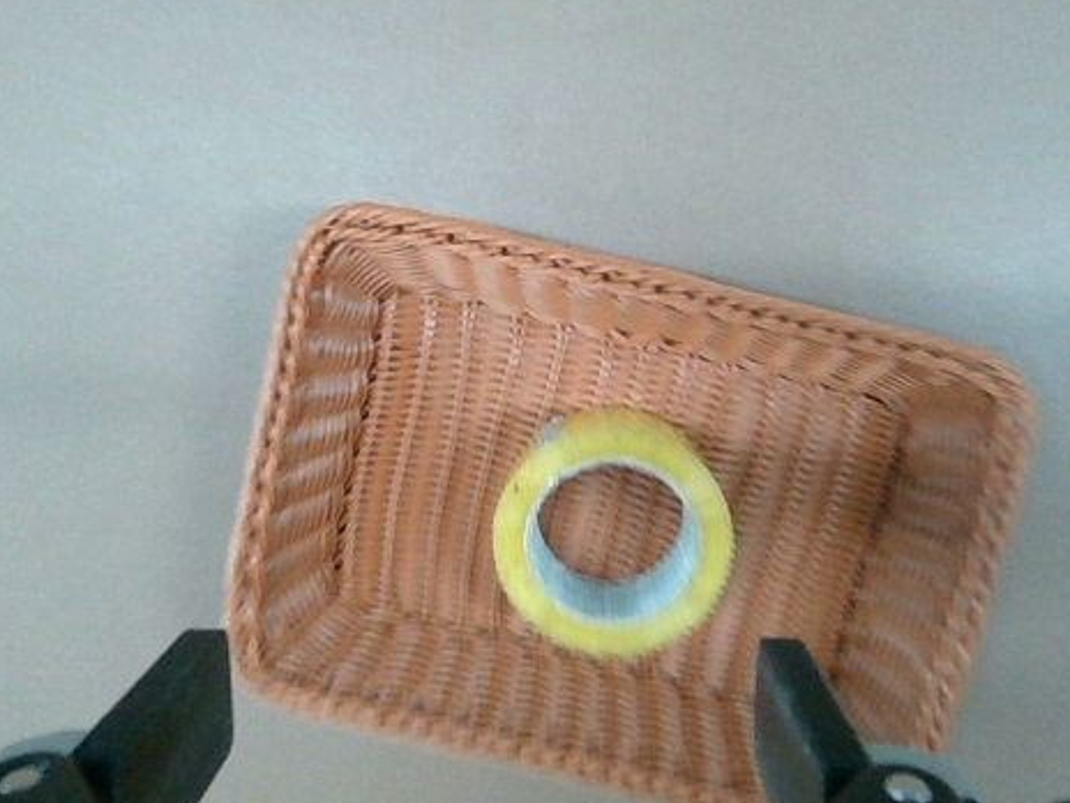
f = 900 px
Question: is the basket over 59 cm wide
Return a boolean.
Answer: false

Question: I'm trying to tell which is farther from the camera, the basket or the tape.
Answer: the tape

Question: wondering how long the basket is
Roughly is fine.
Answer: roughly 34 cm

